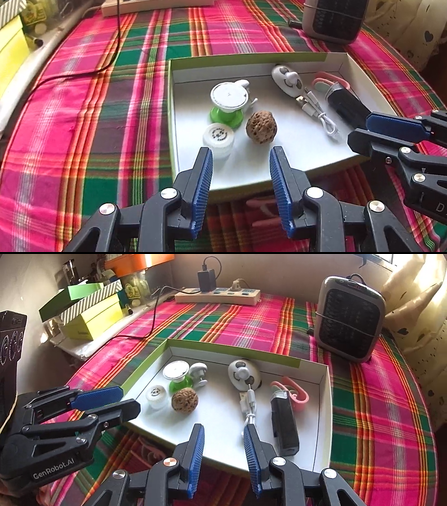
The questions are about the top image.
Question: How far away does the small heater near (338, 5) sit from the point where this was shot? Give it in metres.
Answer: Roughly 0.307 m.

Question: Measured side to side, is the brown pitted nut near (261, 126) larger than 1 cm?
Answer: Yes.

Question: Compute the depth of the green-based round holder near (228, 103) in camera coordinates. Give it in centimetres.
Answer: Roughly 18.4 cm.

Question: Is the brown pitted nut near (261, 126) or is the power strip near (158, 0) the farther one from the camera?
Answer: The power strip.

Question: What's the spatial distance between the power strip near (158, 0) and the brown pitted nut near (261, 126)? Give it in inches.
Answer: Roughly 14.1 in.

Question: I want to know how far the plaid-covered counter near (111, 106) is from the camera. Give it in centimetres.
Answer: Roughly 20.6 cm.

